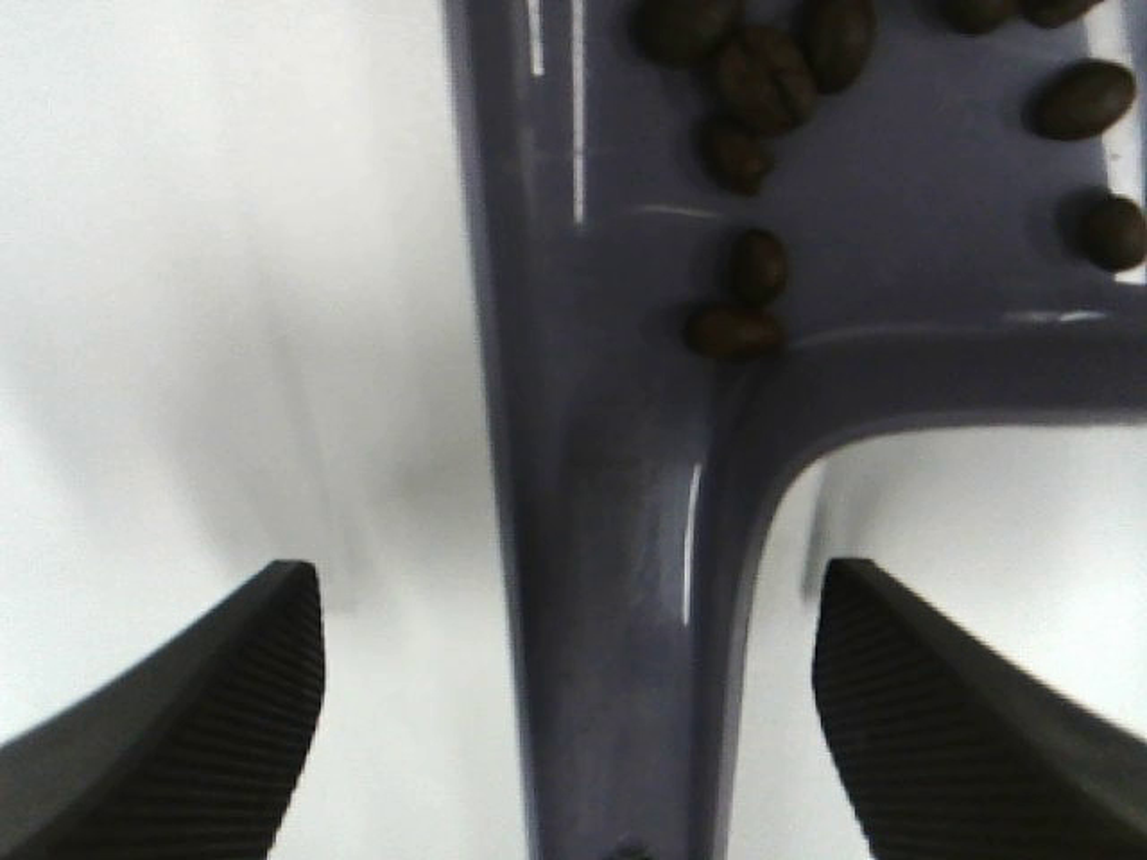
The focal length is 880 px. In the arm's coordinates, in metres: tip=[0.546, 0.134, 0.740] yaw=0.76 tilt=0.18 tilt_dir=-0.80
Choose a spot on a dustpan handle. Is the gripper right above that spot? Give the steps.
Dustpan handle: at (612, 538)
Going straight down, the gripper lands at: (567, 490)
Error right in the picture: about 0.008 m
Error up in the picture: about -0.009 m
Picture right, in the arm's axes = (cos(yaw), sin(yaw)) = (cos(0.76), sin(0.76)) = (0.725, 0.689)
Picture up, in the arm's axes = (-sin(yaw), cos(yaw)) = (-0.689, 0.725)
Move = error right * picture right + error up * picture up = 0.008 * (0.725, 0.689) + (-0.009) * (-0.689, 0.725) = (0.012, -0.001) m
Goal = tip + move = (0.546, 0.134) + (0.012, -0.001) = (0.558, 0.133) m
Length of the move = sqrt(0.012^2 + (-0.001)^2) = 0.012 m
Lined up (within 0.02 m)? 0.012 < 0.02, so yes
